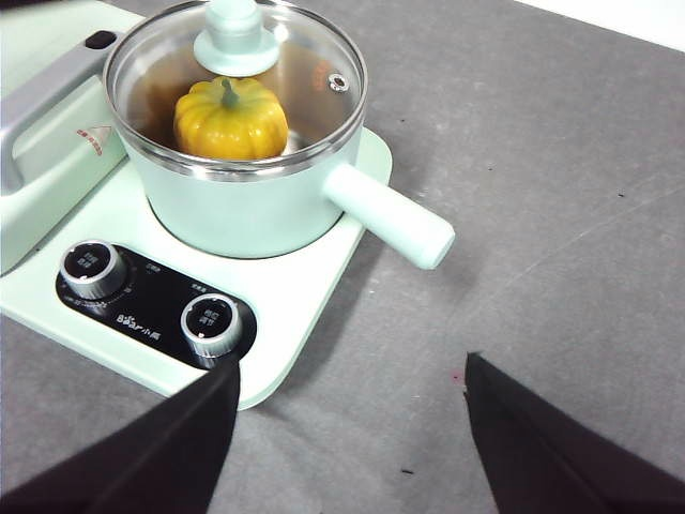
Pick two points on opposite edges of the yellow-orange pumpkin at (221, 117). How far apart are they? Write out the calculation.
True size ≈ 7.7 cm
Edges: (175, 115), (287, 122)
Apparent size = √((287 − 175)² + (122 − 115)²) = 112 px
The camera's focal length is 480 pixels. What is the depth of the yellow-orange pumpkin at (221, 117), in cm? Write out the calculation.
Depth = focal length × true size / apparent size = 480 × 7.7 / 112 = 33.0 cm
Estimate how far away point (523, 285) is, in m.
0.404
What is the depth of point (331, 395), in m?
0.341
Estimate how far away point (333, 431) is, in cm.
32.8
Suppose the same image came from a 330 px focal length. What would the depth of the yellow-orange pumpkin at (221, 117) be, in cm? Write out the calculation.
Depth = focal length × true size / apparent size = 330 × 7.7 / 112 = 22.7 cm
